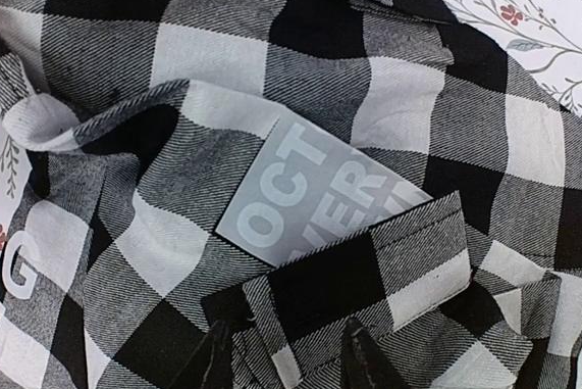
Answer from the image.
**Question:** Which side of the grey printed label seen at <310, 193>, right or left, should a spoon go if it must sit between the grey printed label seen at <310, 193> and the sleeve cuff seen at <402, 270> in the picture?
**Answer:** right

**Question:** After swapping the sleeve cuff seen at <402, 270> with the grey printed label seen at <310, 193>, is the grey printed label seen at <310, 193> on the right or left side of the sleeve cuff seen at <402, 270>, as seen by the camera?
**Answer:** right

